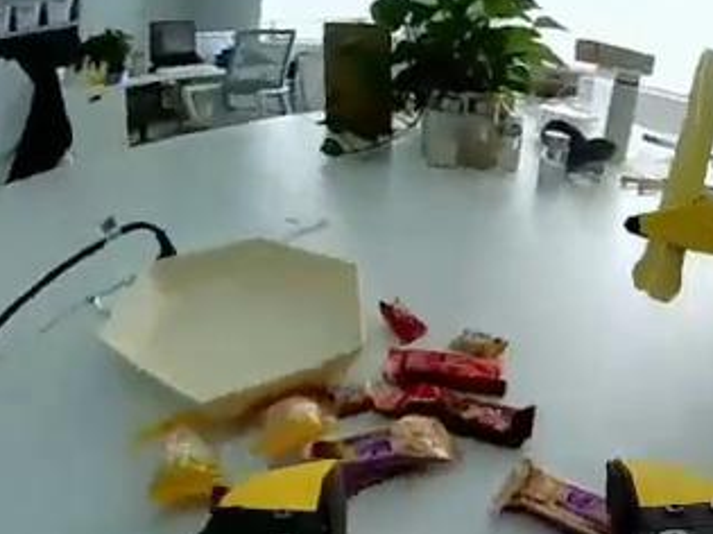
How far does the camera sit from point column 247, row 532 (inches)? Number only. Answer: 3.1
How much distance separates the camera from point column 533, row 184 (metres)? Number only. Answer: 0.760
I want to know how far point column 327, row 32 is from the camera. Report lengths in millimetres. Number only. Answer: 1040
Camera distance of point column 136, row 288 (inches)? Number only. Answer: 14.7
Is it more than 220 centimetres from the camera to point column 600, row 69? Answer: nope
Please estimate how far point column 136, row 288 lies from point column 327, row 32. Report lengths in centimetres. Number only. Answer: 88.1
